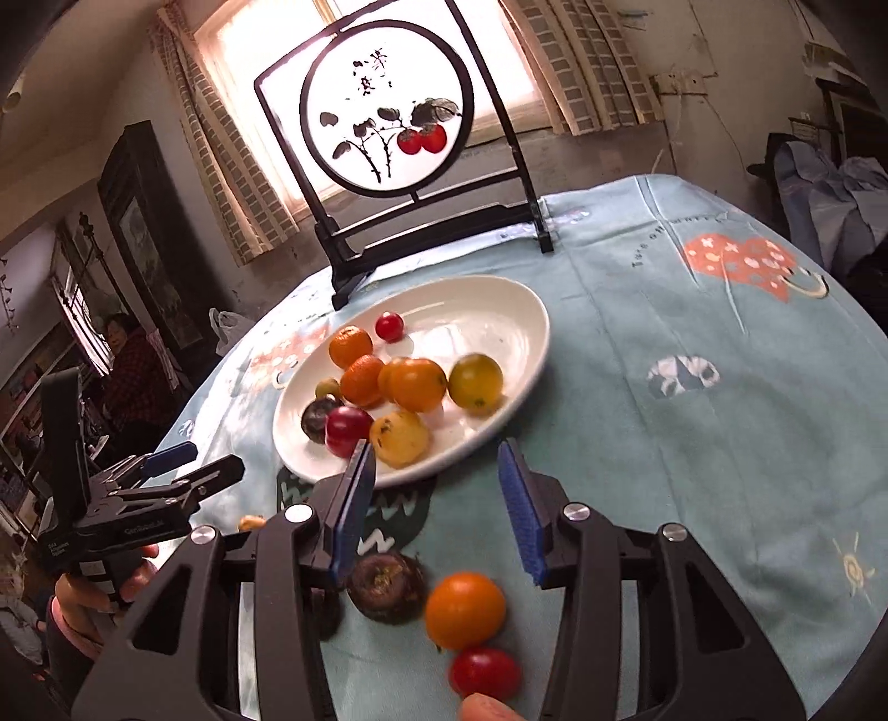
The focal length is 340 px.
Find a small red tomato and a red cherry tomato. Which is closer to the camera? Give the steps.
Small red tomato: pixel (389, 324), depth ≈ 35.5 cm
Red cherry tomato: pixel (349, 424), depth ≈ 23.0 cm
Comparison: 23.0 < 35.5
Answer: red cherry tomato
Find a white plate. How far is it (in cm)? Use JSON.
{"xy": [494, 316], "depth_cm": 31.9}
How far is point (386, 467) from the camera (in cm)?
22.6
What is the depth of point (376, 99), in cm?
39.1
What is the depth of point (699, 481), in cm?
13.0
